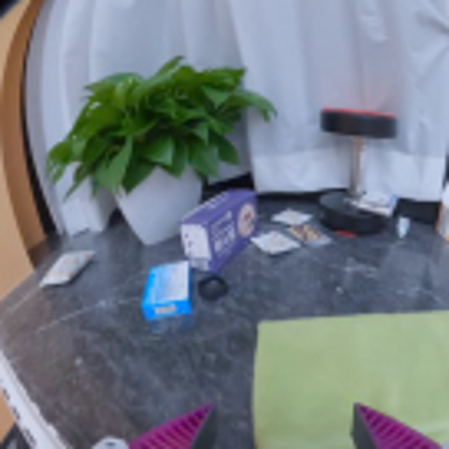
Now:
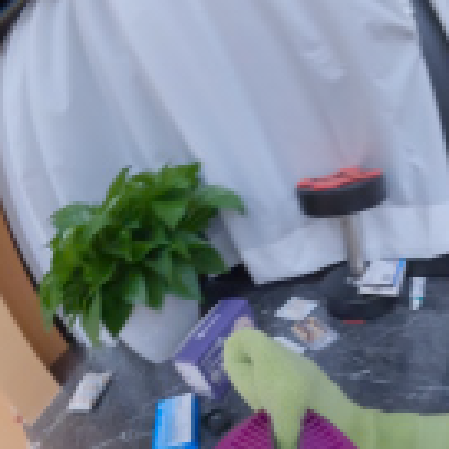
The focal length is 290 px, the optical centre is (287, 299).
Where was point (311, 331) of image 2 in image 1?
[307, 234]
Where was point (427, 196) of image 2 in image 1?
[427, 149]
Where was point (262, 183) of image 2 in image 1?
[291, 101]
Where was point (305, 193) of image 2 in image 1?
[331, 113]
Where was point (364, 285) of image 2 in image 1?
[363, 202]
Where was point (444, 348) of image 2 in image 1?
[425, 266]
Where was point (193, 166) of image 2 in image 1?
[238, 71]
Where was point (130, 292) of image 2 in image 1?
[156, 153]
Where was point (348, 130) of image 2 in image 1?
[376, 80]
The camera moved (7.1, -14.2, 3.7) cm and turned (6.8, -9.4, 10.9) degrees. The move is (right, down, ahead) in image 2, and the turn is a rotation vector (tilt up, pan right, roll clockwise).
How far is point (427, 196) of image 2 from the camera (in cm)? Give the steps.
Match in image 1: (427, 149)
Lens distortion: too large to triangulate
Depth by eye ≈ 48.3 cm
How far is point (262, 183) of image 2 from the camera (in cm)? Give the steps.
Match in image 1: (291, 101)
Lens distortion: too large to triangulate
Depth by eye ≈ 52.8 cm
